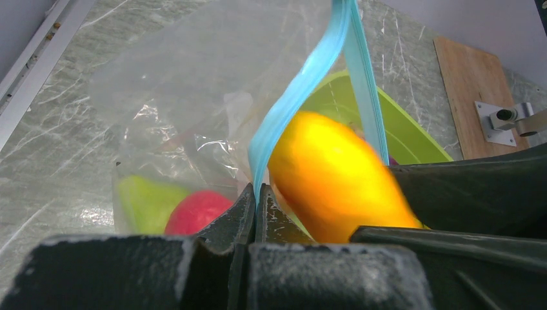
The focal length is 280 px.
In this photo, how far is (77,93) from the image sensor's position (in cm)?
34.6

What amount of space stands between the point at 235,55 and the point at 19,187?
32.8cm

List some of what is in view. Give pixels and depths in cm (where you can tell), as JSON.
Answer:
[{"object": "green pear", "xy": [144, 200]}, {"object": "red apple", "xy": [197, 210], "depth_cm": 23.0}]

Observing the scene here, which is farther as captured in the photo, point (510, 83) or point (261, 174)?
point (510, 83)

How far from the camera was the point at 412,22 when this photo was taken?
668 millimetres

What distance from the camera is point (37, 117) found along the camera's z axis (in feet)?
1.057

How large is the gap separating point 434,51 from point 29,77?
77.3cm

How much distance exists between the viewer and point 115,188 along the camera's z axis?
1.069ft

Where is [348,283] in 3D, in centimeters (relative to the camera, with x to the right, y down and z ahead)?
(0.8, 1.4, 3.1)

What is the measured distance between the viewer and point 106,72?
36.8 centimetres

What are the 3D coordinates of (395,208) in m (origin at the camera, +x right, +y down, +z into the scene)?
(0.062, 0.026, 0.140)

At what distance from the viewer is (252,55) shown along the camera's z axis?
0.464 m

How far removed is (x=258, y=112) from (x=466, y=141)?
1.485 ft

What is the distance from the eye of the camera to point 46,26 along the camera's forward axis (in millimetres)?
375

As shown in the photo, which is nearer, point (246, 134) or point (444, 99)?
point (246, 134)

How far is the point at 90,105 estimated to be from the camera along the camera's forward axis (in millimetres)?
348

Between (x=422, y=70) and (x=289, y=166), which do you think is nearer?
(x=289, y=166)

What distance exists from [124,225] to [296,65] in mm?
361
